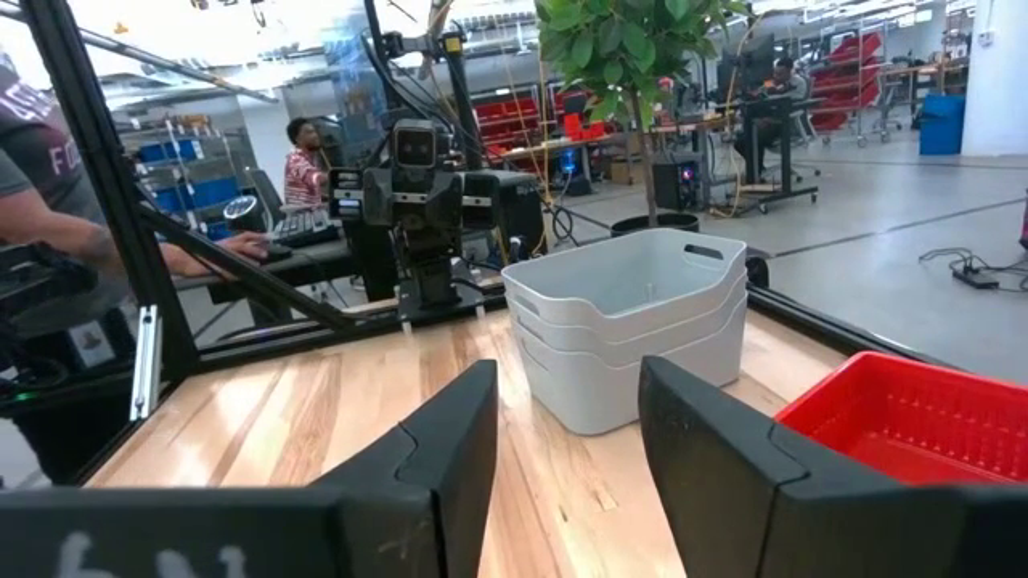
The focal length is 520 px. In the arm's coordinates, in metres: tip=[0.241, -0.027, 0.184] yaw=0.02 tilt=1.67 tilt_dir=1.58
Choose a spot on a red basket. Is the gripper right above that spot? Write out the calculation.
Red basket: pixel (922, 419)
Where the gripper would land: below the picture
Offset right in the picture ≈ 0.227 m
Offset up in the picture ≈ 0.200 m
Picture right, in the arm's axes = (cos(yaw), sin(yaw)) = (cos(0.02), sin(0.02)) = (1.000, 0.020)
Picture up, in the arm's axes = (-sin(yaw), cos(yaw)) = (-0.020, 1.000)
Move = offset right * picture right + offset up * picture up = 0.227 * (1.000, 0.020) + 0.200 * (-0.020, 1.000) = (0.223, 0.205) m
Goal = tip + move = (0.241, -0.027) + (0.223, 0.205) = (0.464, 0.178) m
Distance to move = sqrt(0.223^2 + 0.205^2) = 0.303 m
Lined up (within 0.02 m)? 0.303 >= 0.02, so no
